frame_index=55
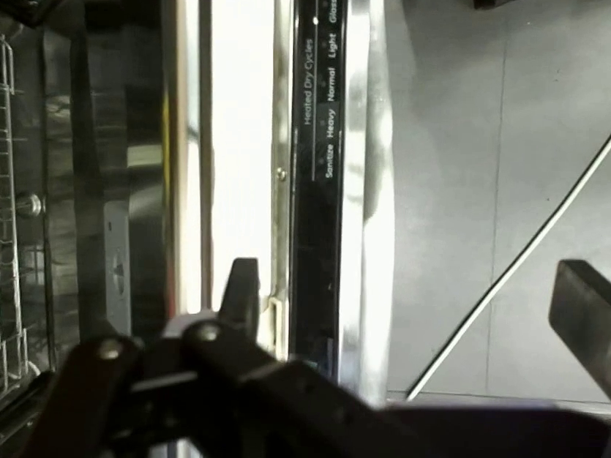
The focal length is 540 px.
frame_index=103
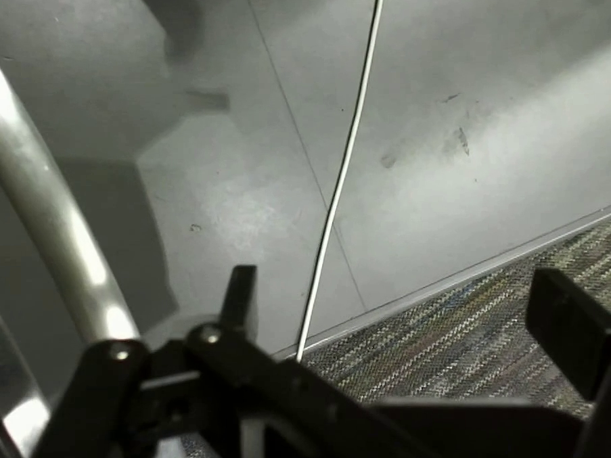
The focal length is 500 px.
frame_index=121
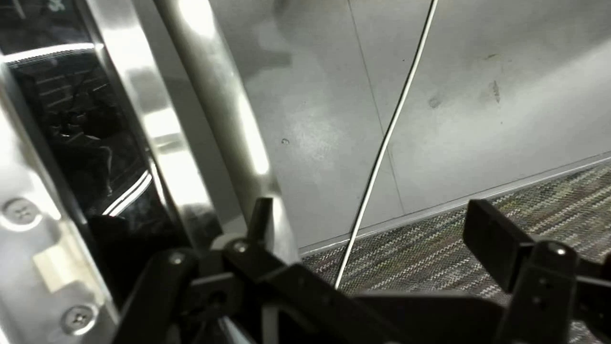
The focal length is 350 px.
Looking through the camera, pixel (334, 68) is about 31 inches away.
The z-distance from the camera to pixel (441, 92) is 33 inches.
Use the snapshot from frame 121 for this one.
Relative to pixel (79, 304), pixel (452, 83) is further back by 28 inches.
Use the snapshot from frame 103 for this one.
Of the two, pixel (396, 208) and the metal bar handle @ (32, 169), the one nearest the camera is the metal bar handle @ (32, 169).
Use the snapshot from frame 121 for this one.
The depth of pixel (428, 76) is 32 inches.
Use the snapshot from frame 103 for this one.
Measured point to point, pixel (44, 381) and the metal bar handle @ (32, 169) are 29 inches apart.
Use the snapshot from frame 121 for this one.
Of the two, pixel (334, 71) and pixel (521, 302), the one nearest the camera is pixel (521, 302).
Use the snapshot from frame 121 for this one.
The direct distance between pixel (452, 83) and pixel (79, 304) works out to 34 inches.
